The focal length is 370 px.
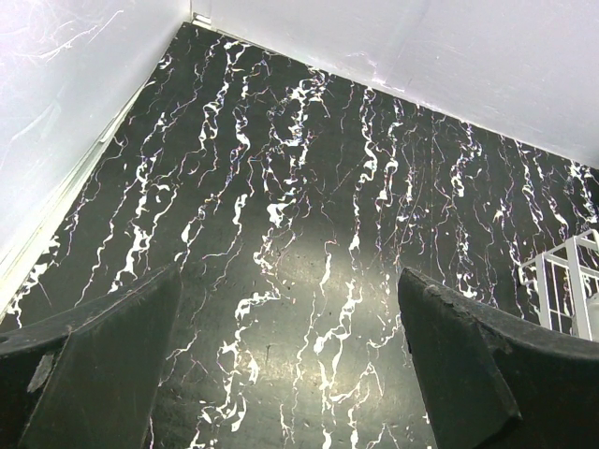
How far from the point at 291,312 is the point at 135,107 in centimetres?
39.1

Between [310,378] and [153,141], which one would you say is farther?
[153,141]

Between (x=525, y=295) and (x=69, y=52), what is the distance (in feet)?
2.366

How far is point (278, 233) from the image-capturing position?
52.0cm

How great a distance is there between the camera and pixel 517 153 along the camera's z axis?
73.9 cm

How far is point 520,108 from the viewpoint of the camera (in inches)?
28.09

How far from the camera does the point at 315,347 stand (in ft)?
1.504

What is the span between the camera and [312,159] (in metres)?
0.599

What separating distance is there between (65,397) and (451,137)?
0.762 metres

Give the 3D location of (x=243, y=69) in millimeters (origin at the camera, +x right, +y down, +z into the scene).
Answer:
(-88, -283, 656)

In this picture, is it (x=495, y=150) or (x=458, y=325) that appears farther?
(x=495, y=150)

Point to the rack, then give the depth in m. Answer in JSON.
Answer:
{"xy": [573, 281], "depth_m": 0.478}

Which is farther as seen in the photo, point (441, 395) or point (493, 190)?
point (493, 190)

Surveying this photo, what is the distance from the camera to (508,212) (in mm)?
655

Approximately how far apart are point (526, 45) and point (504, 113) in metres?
0.141

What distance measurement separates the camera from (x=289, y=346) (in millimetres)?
450

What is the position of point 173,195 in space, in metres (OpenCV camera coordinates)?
(-0.165, -0.043, 0.507)

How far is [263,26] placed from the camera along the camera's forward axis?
68.5 centimetres
